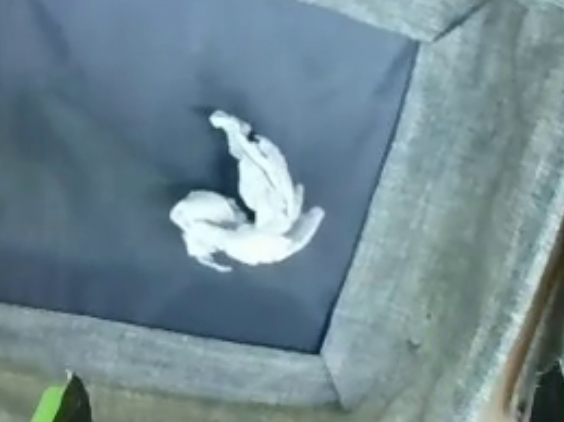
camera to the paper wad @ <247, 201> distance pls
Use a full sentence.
The estimated depth of the paper wad @ <247, 201> from the camera is 0.347 meters.
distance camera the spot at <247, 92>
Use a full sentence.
The scene depth at the spot at <247, 92> is 0.336 meters.
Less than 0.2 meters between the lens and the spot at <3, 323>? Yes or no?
no
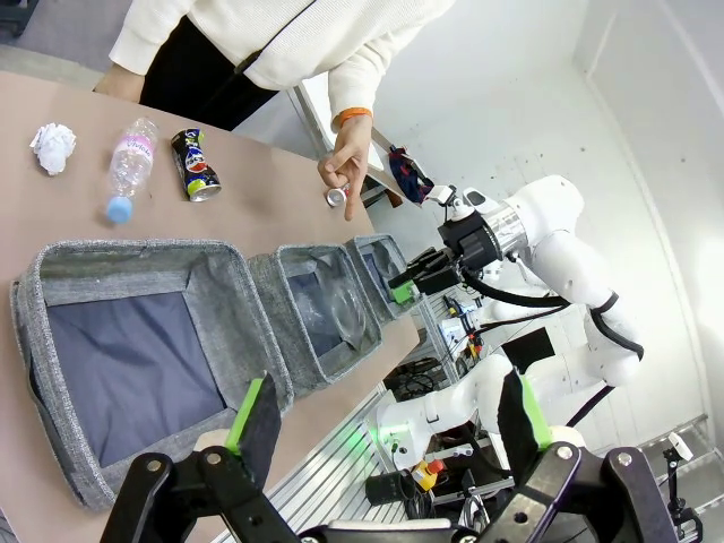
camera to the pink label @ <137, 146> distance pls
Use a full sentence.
The estimated depth of the pink label @ <137, 146> from the camera is 0.441 meters.
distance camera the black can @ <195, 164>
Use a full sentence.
The scene depth at the black can @ <195, 164> is 0.559 meters.
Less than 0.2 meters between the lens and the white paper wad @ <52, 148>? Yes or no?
no
